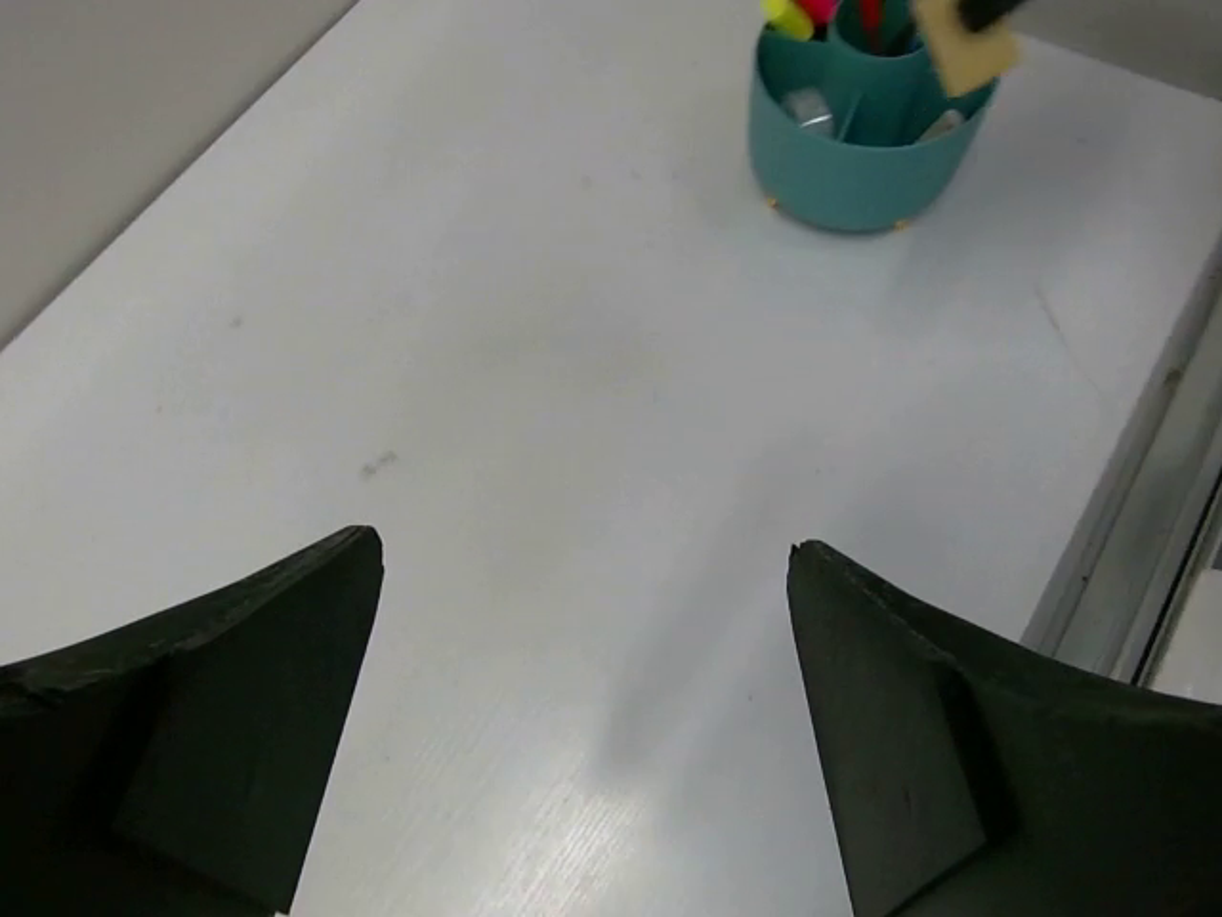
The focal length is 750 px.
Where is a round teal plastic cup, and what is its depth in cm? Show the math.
Pixel: (863, 180)
Opposite edges: (751, 95), (957, 167)
Size in pixels = √((957 - 751)² + (167 - 95)²) = 218 px
Actual size ≈ 13.6 cm
Distance = focal length × actual size / size in pixels = 750 × 13.6 / 218 = 46.8 cm
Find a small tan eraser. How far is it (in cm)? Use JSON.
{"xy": [969, 58], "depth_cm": 22.7}
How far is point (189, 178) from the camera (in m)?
0.60
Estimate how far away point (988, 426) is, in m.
0.46
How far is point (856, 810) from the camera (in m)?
0.11
